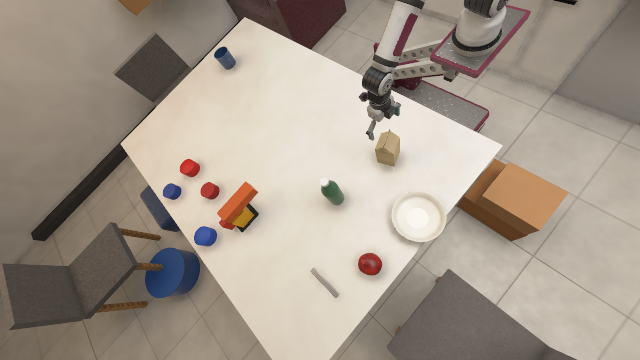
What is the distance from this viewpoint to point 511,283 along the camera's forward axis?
146.4cm

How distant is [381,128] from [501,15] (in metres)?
0.57

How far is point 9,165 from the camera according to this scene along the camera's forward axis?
7.423 ft

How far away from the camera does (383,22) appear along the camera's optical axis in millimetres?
2439

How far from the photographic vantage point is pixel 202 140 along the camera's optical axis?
153.4cm

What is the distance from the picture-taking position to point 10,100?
2.04 m

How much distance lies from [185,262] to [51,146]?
182.3 cm

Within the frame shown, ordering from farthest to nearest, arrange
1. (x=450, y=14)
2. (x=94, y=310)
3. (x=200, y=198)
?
(x=450, y=14), (x=94, y=310), (x=200, y=198)

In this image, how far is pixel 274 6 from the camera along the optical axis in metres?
2.12

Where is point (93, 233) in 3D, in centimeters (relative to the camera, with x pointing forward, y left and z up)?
(255.8, 227.0, -53.6)

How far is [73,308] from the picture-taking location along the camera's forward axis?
166.0cm

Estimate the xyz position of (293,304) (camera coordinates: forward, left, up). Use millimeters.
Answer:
(1052, 109, -513)

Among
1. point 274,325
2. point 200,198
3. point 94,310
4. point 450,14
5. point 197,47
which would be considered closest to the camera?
point 274,325

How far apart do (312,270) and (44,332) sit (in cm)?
291.6

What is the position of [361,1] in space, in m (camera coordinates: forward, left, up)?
(2.625, -0.427, 1.836)

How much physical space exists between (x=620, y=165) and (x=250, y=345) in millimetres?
2579

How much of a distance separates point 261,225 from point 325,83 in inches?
32.97

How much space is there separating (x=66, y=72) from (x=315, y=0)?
2239 millimetres

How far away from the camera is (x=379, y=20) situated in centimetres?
246.3

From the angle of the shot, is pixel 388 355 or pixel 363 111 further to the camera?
pixel 388 355

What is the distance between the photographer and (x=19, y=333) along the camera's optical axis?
7.803 feet

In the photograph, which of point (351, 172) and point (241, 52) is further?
point (241, 52)

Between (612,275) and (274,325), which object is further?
(612,275)
